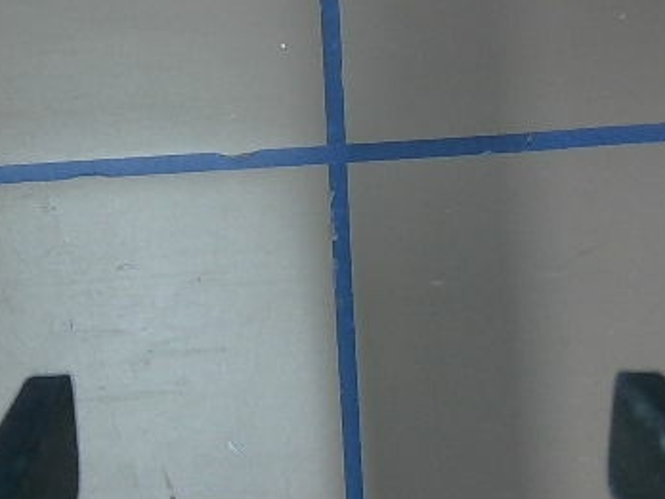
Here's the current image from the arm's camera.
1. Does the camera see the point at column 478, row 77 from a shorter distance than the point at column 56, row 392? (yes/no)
No.
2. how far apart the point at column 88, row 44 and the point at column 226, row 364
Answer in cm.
19.0 centimeters.
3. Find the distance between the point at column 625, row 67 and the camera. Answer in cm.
47.3 centimeters.
